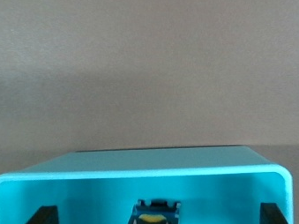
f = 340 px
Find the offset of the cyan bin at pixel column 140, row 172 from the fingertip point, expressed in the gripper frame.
Left: 1.0 cm, up: 1.9 cm, forward: 0.3 cm
